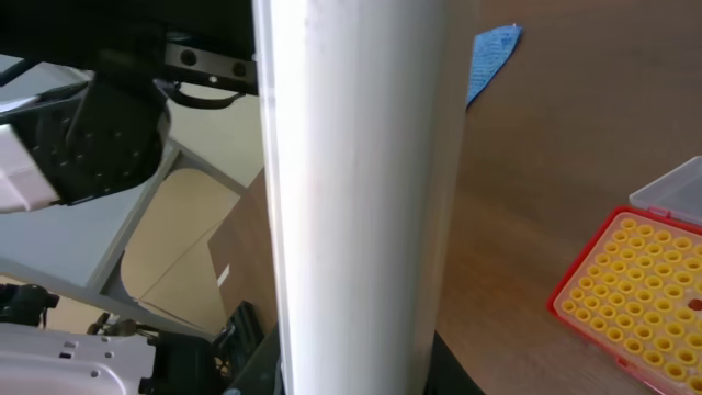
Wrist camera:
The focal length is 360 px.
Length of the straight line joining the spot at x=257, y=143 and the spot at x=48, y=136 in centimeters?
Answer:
139.1
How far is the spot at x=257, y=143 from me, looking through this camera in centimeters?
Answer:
156.1
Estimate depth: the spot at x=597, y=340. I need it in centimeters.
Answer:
20.3
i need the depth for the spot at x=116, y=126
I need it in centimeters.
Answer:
20.7
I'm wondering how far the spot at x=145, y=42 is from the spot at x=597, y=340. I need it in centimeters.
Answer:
26.6
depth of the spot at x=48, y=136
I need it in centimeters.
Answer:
20.4
